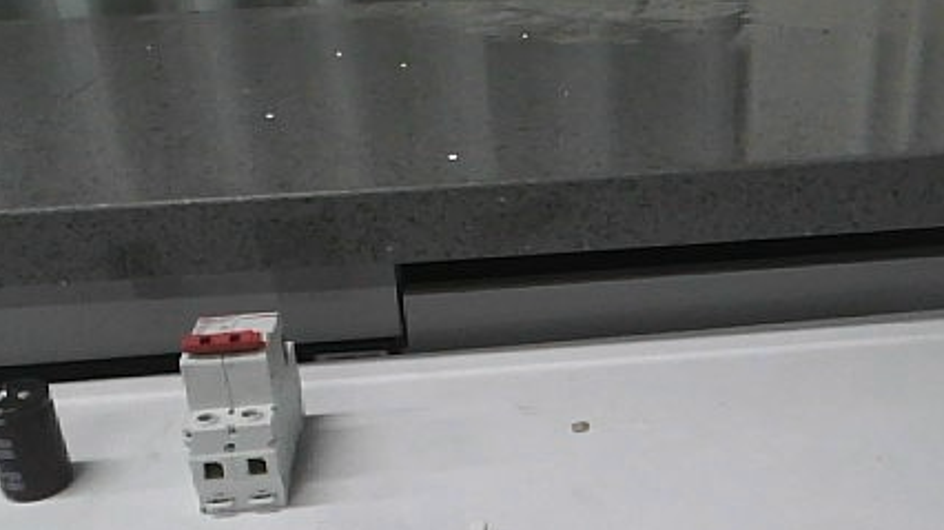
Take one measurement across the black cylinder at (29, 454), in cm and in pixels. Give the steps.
Actual span ≈ 5.2 cm
Edge pixels: (6, 385), (44, 498)
Apparent span = sqrt((44 - 6)^2 + (498 - 385)^2) = 119 px
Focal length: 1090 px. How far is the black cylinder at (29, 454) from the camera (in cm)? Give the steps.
Depth = focal length * actual span / apparent span = 1090 * 5.2 / 119 = 47.6 cm
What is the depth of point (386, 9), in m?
1.01
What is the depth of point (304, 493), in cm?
47.5
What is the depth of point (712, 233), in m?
0.56
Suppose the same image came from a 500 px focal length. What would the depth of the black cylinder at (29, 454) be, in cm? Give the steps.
Depth = focal length * actual span / apparent span = 500 * 5.2 / 119 = 21.8 cm
